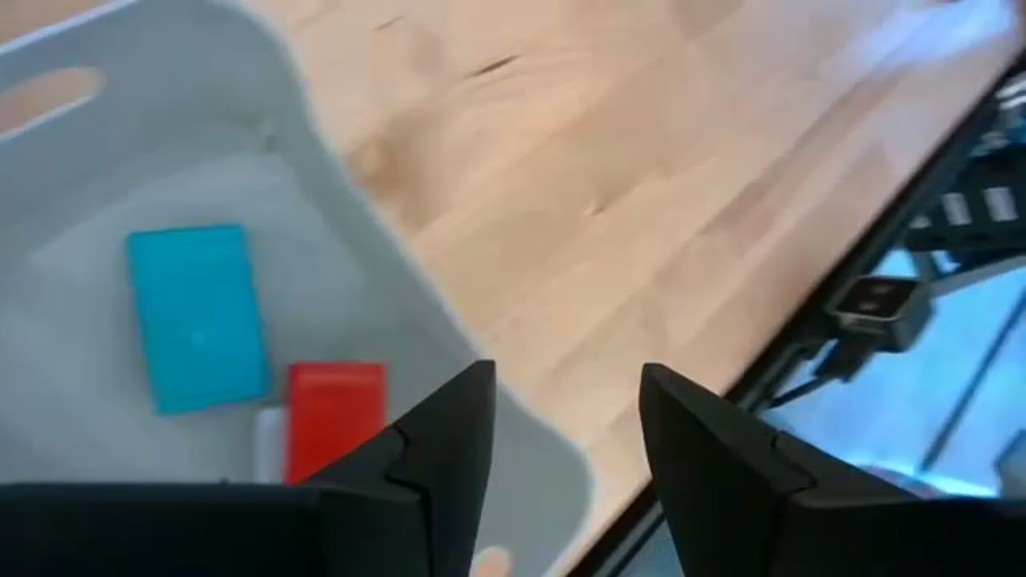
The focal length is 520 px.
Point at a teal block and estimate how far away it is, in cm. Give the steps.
Position in the image: (197, 313)
Edge pixels: (184, 228), (213, 405)
Apparent size = sqrt((213 - 184)**2 + (405 - 228)**2) = 179 px
Actual size ~ 6.2 cm
Depth = focal length * actual size / apparent size = 520 * 6.2 / 179 = 18.0 cm
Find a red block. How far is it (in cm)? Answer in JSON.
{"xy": [334, 412], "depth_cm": 18.5}
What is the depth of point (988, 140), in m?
0.591
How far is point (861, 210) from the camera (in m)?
0.386
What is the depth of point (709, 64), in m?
0.310
